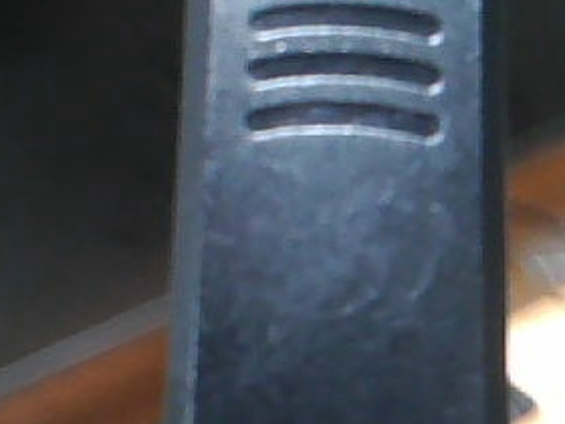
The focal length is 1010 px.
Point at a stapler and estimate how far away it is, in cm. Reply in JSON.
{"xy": [337, 322], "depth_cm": 8.6}
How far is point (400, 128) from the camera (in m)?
0.092
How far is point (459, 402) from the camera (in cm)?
8.5
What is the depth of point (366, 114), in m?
0.092
